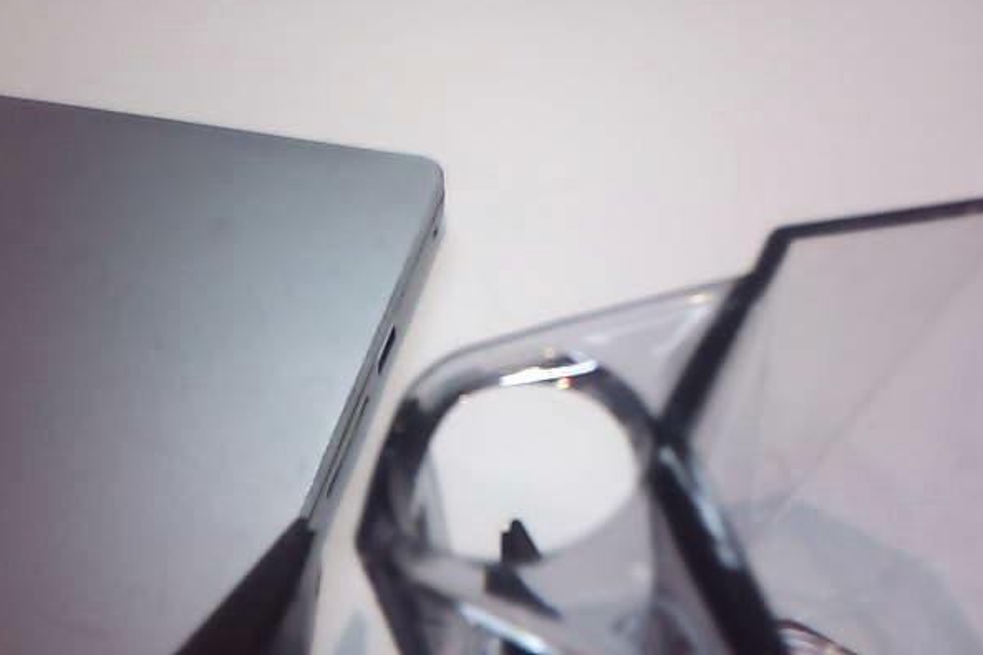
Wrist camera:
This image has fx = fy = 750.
Query: What is the forward (approach-axis) distance from the jaw tips to the laptop located at 179,299? Roughly is fine. Reply in plain English.
Result: Roughly 8cm.
Query: How much lateral travel brings the tool tip in line with the laptop located at 179,299? Roughly is fine. Reply in plain English.
Result: 6cm to the left, more or less.
